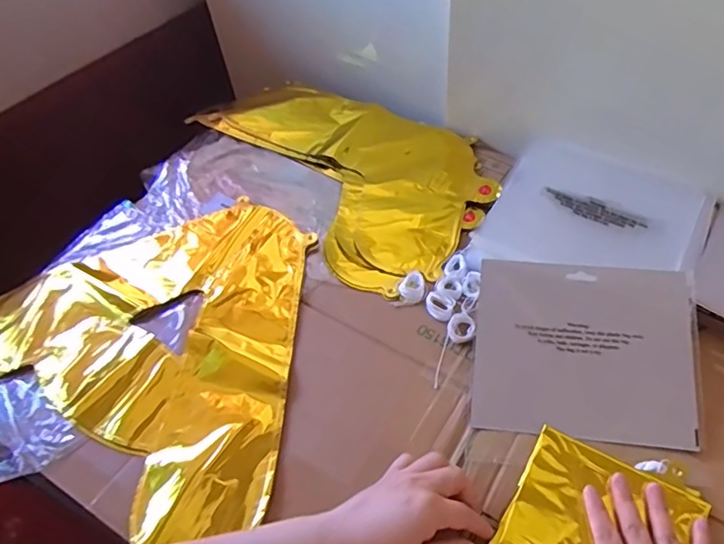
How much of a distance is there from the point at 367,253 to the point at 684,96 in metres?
0.412

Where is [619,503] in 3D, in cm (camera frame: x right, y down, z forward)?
(20.2, 18.1, 40.9)

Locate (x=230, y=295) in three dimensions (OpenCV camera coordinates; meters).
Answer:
(-0.133, 0.025, 0.579)

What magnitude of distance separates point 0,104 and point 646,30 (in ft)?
3.401

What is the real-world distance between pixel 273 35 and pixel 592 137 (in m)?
0.635

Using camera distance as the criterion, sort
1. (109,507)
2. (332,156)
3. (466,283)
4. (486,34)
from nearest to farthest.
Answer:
1. (109,507)
2. (466,283)
3. (486,34)
4. (332,156)

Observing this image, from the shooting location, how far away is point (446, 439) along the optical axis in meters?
0.469

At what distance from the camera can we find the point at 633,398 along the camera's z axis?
1.528 ft

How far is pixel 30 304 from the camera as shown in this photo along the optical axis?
60.4cm

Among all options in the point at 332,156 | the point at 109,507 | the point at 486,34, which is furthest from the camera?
the point at 332,156

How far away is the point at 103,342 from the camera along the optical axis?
562mm

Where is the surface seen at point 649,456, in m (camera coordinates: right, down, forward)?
(0.246, 0.158, 0.445)

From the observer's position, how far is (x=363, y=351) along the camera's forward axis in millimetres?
533

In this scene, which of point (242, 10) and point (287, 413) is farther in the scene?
point (242, 10)

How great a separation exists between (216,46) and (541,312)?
0.793m

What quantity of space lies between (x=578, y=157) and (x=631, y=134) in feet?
0.233

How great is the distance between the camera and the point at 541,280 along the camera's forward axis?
519mm

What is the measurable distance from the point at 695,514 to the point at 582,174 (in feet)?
1.272

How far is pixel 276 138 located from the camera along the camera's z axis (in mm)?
750

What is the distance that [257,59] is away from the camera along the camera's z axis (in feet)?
3.547

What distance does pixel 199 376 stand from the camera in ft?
1.734

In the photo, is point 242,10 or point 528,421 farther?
point 242,10

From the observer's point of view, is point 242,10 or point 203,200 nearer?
point 203,200
